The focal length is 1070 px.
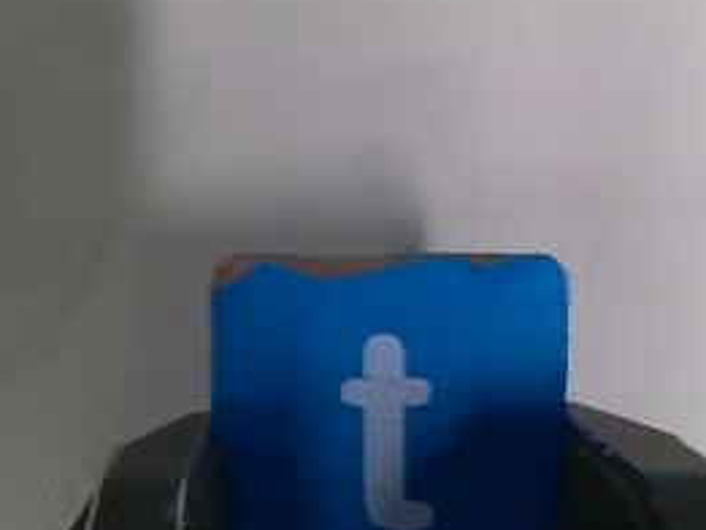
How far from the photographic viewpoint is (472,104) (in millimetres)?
127

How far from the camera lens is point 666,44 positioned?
12.9 centimetres

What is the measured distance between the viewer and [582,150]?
127 millimetres

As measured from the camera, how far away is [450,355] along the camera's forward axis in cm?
9.4

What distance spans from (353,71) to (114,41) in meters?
0.028

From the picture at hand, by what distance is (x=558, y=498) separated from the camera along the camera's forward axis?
9.4 cm

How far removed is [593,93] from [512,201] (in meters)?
0.016

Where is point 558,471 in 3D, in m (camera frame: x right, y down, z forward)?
(0.018, 0.018, 0.094)

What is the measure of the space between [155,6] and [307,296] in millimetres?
49

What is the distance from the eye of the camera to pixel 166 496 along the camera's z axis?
74mm

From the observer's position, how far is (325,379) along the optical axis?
0.094 meters

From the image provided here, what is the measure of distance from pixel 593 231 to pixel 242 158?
0.042m

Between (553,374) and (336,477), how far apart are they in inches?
0.83

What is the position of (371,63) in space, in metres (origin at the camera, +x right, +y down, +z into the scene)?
(0.002, -0.023, 0.126)

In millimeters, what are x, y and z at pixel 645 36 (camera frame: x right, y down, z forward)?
(34, -26, 129)

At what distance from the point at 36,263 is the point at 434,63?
2.02 inches

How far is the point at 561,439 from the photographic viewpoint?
0.094 m

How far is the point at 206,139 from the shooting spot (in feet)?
0.407
